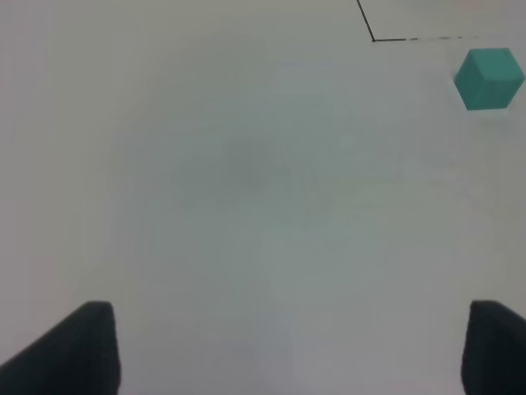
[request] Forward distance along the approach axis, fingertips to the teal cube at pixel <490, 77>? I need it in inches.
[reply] Along where the gripper points, the separation between its tips and the teal cube at pixel <490, 77> is 14.4 in.
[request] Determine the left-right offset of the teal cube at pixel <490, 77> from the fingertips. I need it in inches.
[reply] The horizontal offset in the image from the tool tip to the teal cube at pixel <490, 77> is 7.2 in right.
